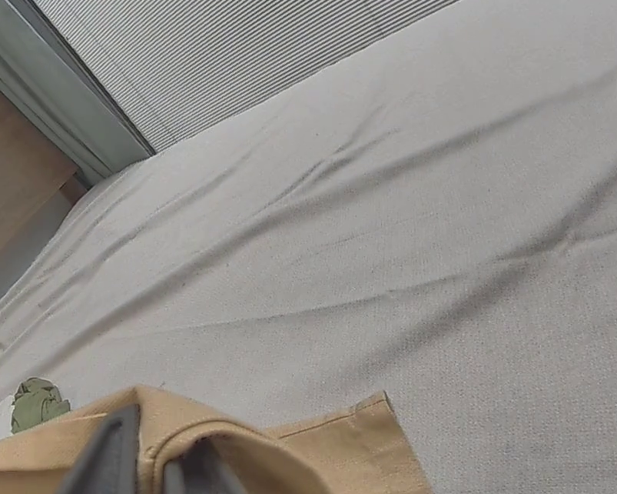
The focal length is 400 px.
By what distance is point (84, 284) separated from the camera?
2.050 ft

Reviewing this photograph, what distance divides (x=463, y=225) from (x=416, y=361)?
12.1 centimetres

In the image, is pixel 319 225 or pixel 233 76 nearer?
pixel 319 225

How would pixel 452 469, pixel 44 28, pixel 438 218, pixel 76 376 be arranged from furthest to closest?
1. pixel 44 28
2. pixel 76 376
3. pixel 438 218
4. pixel 452 469

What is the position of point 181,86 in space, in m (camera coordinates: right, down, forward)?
(-0.334, -0.452, 1.027)

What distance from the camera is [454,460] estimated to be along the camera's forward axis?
21.8cm

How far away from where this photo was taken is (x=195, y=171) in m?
0.783

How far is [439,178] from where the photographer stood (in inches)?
15.50

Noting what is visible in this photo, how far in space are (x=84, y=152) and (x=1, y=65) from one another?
0.390m

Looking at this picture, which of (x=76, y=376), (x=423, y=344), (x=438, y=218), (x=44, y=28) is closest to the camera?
(x=423, y=344)

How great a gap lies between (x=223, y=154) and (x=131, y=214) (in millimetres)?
241

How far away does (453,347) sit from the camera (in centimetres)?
27.0

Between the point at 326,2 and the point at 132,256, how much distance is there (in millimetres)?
731

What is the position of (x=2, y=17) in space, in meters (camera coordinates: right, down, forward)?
(-0.804, -0.654, 0.767)

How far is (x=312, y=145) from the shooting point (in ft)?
1.954

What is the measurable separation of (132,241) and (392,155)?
18.11 inches

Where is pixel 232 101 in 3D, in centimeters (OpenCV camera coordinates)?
(-19.2, -39.8, 104.4)

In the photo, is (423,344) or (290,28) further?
(290,28)

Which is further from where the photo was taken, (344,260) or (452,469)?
(344,260)

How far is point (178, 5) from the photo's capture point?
0.881 metres

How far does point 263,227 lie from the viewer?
19.09 inches

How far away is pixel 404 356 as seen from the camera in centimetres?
28.1

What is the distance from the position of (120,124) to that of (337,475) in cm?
112.1
